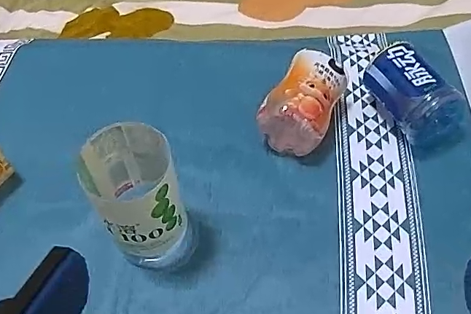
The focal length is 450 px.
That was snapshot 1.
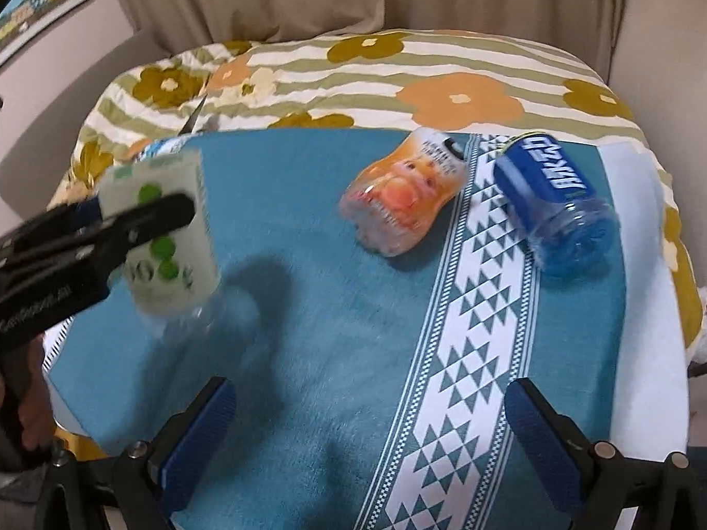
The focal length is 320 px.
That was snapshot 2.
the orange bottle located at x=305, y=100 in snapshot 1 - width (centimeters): 5.6
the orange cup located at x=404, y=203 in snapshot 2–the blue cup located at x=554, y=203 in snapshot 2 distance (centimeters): 9.1
